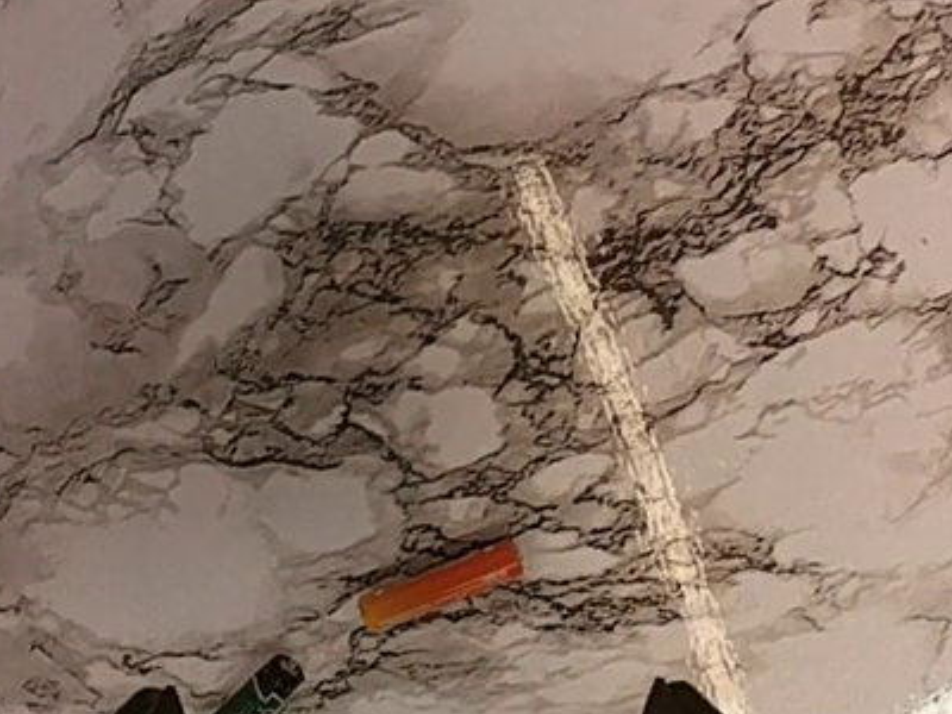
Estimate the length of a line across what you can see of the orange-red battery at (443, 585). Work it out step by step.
Real span ≈ 4.3 cm
Endpoints: (362, 618), (519, 556)
Span in pixels = sqrt((519 - 362)^2 + (618 - 556)^2) = 169 px
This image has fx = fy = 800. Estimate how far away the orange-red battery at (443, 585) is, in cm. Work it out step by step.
Distance = focal length * real span / span in pixels = 800 * 4.3 / 169 = 20.4 cm
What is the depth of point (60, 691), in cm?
21.4
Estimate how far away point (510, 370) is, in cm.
21.2
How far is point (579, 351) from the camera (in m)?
0.211
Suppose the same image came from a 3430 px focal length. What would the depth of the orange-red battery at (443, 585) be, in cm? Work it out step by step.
Distance = focal length * real span / span in pixels = 3430 * 4.3 / 169 = 87.3 cm
